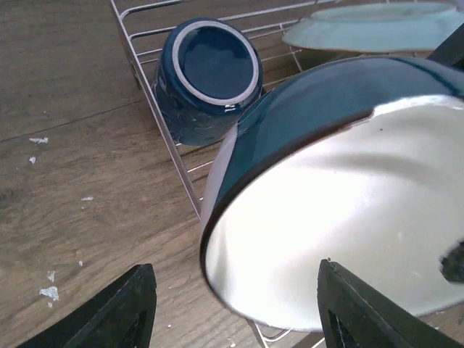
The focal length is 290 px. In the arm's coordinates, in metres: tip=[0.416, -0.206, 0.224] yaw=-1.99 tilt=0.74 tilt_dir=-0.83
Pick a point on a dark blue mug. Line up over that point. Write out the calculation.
Dark blue mug: pixel (206, 72)
Where the gripper would land: (233, 278)
Offset right in the image: about 0.012 m (measured in the arm's xy plane; from this camera angle, the point appears left of the landing spot)
Offset up in the image: about 0.139 m
Image right, in the arm's axes = (cos(yaw), sin(yaw)) = (cos(-1.99), sin(-1.99)) = (-0.407, -0.913)
Image up, in the arm's axes = (-sin(yaw), cos(yaw)) = (0.913, -0.407)
Move = offset right * image right + offset up * image up = 0.012 * (-0.407, -0.913) + 0.139 * (0.913, -0.407) = (0.122, -0.068) m
New position = tip + move = (0.416, -0.206) + (0.122, -0.068) = (0.538, -0.274) m
Length of the move = sqrt(0.122^2 + (-0.068)^2) = 0.140 m
Already lined up (within 0.02 m)? 0.140 >= 0.02, so no
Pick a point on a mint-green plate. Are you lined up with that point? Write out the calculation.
Mint-green plate: pixel (370, 29)
Where the gripper would land: (233, 278)
Offset right in the image: about 0.153 m
Offset up in the image: about 0.199 m
Image right, in the arm's axes = (cos(yaw), sin(yaw)) = (cos(-1.99), sin(-1.99)) = (-0.407, -0.913)
Image up, in the arm's axes = (-sin(yaw), cos(yaw)) = (0.913, -0.407)
Move = offset right * image right + offset up * image up = 0.153 * (-0.407, -0.913) + 0.199 * (0.913, -0.407) = (0.119, -0.221) m
New position = tip + move = (0.416, -0.206) + (0.119, -0.221) = (0.535, -0.427) m
Length of the move = sqrt(0.119^2 + (-0.221)^2) = 0.251 m
Lined up (within 0.02 m)? 0.251 >= 0.02, so no
